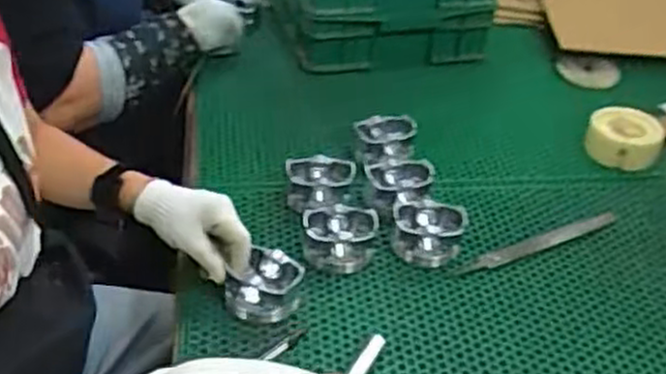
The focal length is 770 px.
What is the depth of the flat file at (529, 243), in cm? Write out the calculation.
Endpoints: (456, 273), (616, 216)
True size ≈ 20.4 cm
Size in pixels = sqrt((616 - 456)^2 + (273 - 216)^2) = 170 px
Distance = focal length * true size / size in pixels = 770 * 20.4 / 170 = 92.4 cm
